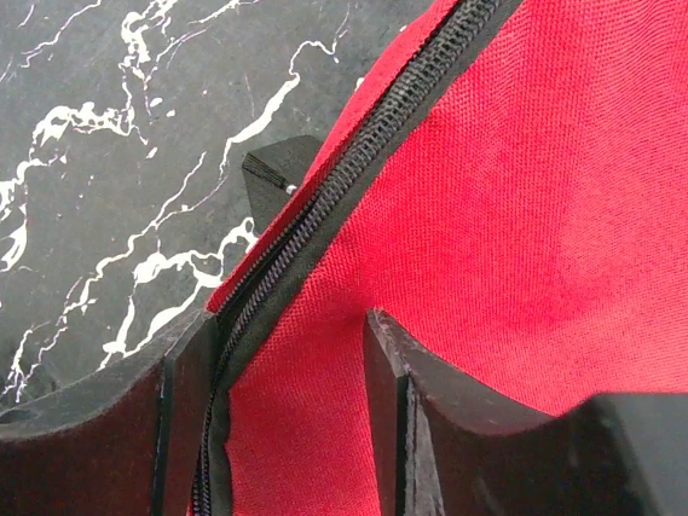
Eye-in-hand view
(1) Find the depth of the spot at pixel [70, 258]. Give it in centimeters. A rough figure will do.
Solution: 29 cm
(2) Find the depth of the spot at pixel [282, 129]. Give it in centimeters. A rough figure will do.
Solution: 27 cm
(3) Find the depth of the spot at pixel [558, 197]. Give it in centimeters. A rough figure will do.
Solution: 17 cm
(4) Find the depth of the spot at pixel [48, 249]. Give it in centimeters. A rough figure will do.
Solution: 29 cm
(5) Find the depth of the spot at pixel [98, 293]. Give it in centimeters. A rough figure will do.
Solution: 28 cm
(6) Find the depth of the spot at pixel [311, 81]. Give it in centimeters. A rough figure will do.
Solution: 27 cm
